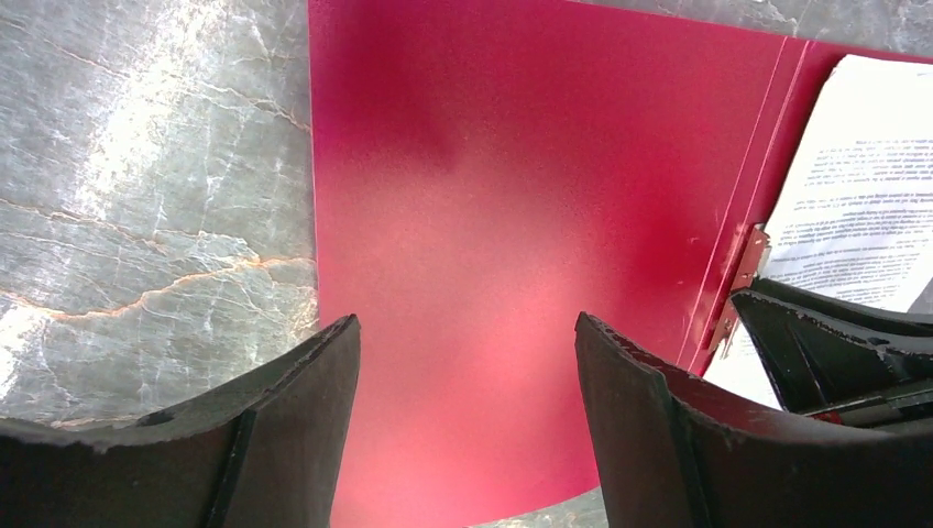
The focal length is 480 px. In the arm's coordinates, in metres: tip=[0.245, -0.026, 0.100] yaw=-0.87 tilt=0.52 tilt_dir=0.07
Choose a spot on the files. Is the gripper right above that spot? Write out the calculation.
Files: pixel (858, 220)
Going straight down, the gripper lands at: (409, 224)
Gap right in the picture ≈ 0.322 m
Gap up in the picture ≈ -0.040 m
Picture right, in the arm's axes = (cos(yaw), sin(yaw)) = (cos(-0.87), sin(-0.87)) = (0.645, -0.764)
Picture up, in the arm's axes = (-sin(yaw), cos(yaw)) = (0.764, 0.645)
Move = gap right · picture right + gap up · picture up = 0.322 · (0.645, -0.764) + (-0.040) · (0.764, 0.645) = (0.177, -0.272) m
New position = tip + move = (0.245, -0.026) + (0.177, -0.272) = (0.422, -0.298) m
Length of the move = √(0.177² + (-0.272)²) = 0.325 m
Lined up (within 0.02 m)? 0.325 ≥ 0.02, so no
